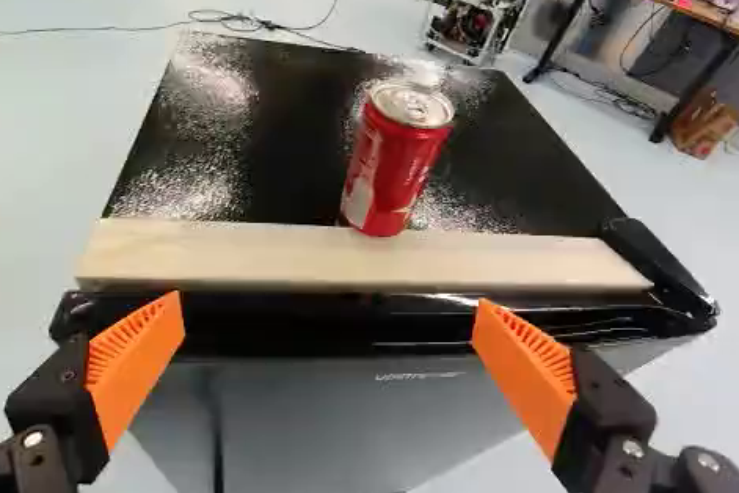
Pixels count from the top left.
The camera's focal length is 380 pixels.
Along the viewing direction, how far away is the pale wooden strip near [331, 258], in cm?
Roughly 27.2 cm from the viewpoint.

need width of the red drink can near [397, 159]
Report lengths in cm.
Probably around 5.2 cm.

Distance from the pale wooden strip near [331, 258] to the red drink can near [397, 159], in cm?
The distance is about 8.6 cm.

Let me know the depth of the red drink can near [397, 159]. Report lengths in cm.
It's roughly 23.6 cm from the lens.

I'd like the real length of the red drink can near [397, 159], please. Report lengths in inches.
Best guess, 4.3 in.

